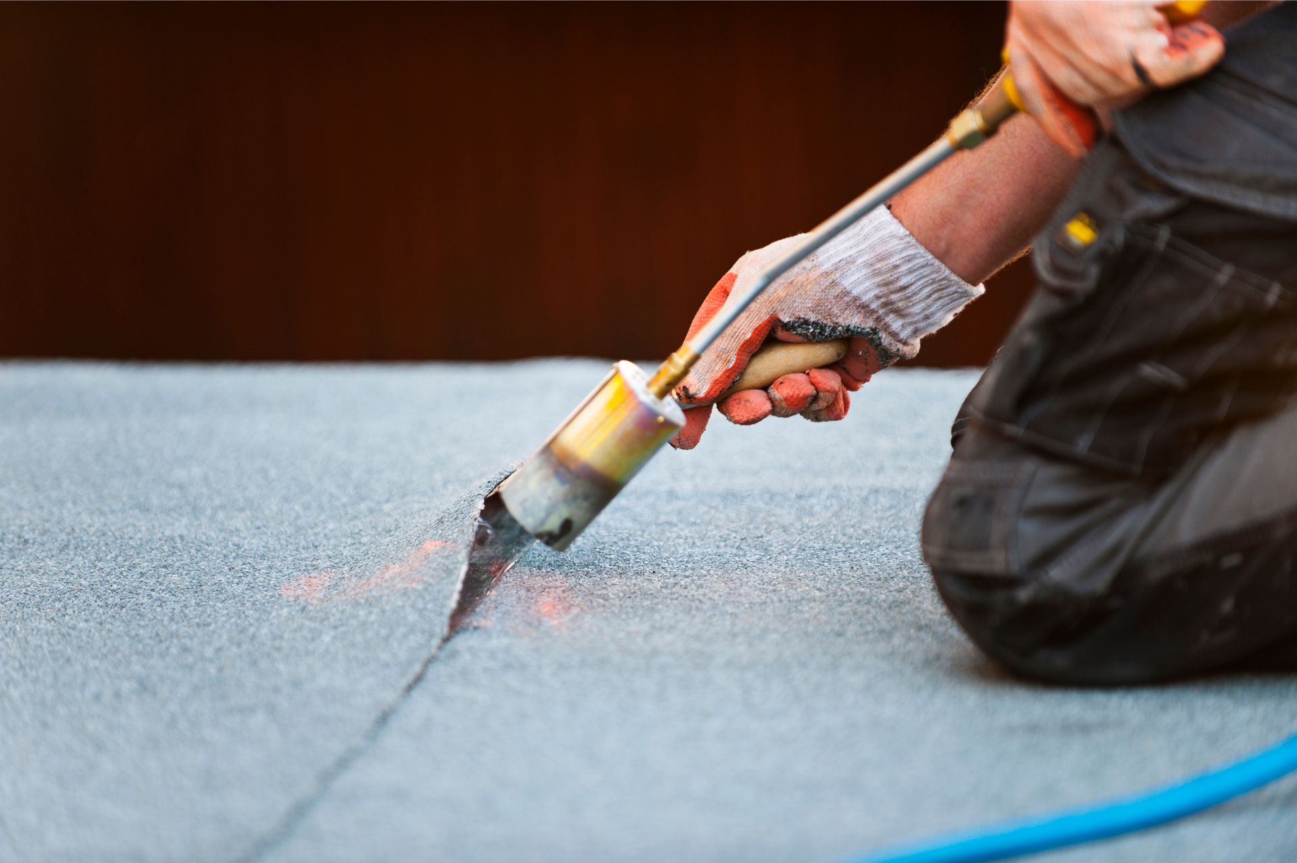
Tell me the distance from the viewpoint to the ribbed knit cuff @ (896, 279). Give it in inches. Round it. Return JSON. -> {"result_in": 37}
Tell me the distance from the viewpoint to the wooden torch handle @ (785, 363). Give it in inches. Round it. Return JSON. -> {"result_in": 38}
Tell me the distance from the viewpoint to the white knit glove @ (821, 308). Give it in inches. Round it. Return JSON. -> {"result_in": 37}
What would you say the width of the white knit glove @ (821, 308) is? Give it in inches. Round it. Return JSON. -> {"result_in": 4}
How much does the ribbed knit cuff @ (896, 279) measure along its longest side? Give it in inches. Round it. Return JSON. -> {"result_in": 3}
